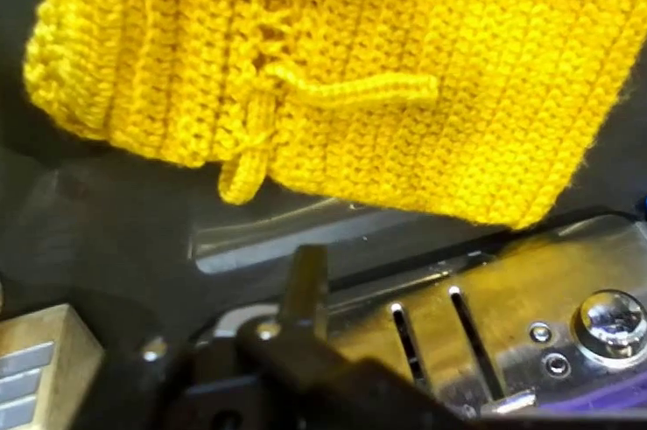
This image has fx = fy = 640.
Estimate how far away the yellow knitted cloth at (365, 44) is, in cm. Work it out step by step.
True span ≈ 26.2 cm
Edges: (38, 17), (631, 67)
Apparent span = √((631 − 38)² + (67 − 17)²) = 595 px
Distance = focal length × true span ÷ apparent span = 640 × 26.2 ÷ 595 = 28.2 cm
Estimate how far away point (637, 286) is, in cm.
35.1
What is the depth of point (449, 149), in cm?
32.4
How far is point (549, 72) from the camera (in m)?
0.309
